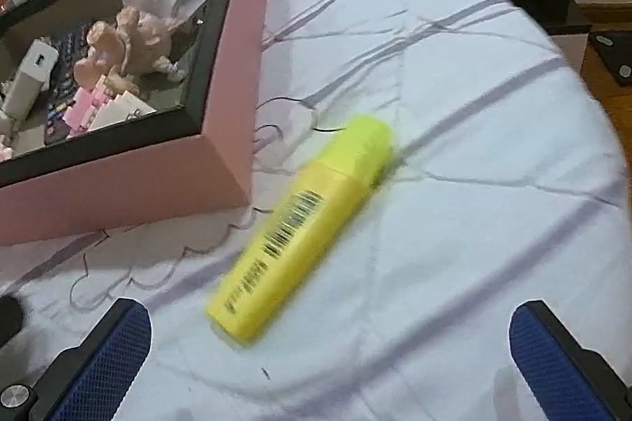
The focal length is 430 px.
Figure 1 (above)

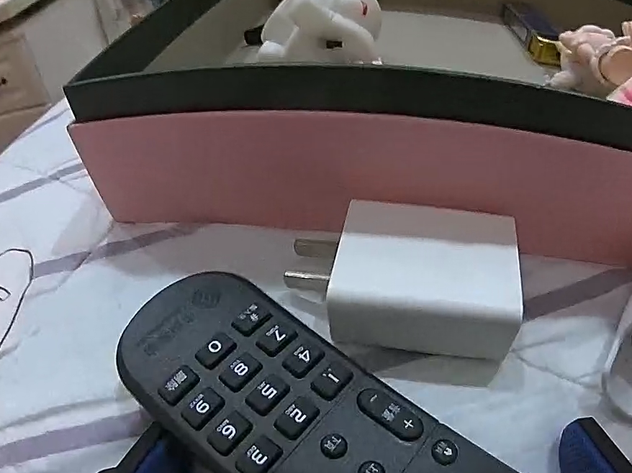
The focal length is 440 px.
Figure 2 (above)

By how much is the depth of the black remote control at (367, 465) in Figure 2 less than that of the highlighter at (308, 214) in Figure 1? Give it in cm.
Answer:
6.7 centimetres.
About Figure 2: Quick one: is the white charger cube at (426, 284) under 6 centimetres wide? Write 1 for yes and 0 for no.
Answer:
1
